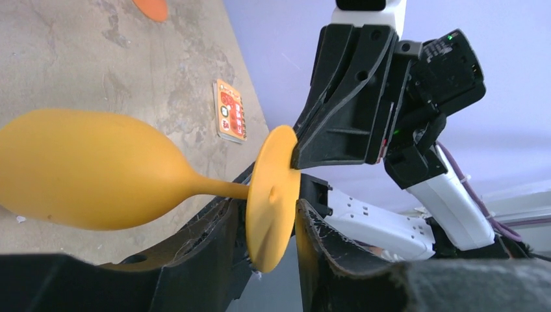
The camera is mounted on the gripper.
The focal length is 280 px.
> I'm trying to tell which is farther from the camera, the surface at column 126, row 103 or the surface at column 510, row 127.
surface at column 510, row 127
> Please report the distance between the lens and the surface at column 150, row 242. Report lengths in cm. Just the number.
31.3
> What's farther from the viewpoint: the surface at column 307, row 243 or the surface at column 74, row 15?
surface at column 74, row 15
